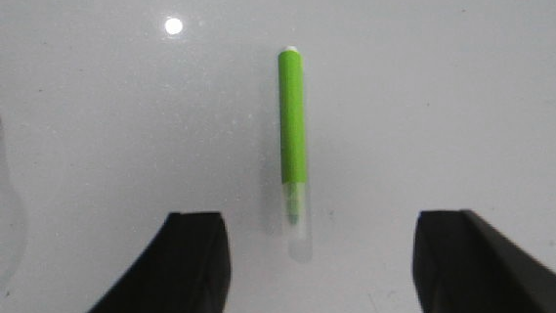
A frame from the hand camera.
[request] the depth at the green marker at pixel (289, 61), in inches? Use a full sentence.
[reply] The distance from the camera to the green marker at pixel (289, 61) is 13.3 in.
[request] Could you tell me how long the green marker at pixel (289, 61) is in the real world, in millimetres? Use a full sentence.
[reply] From one end to the other, the green marker at pixel (289, 61) is roughly 123 mm.
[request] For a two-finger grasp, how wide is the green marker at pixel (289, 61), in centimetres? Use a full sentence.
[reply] Width-wise, the green marker at pixel (289, 61) comes in at 1.7 cm.
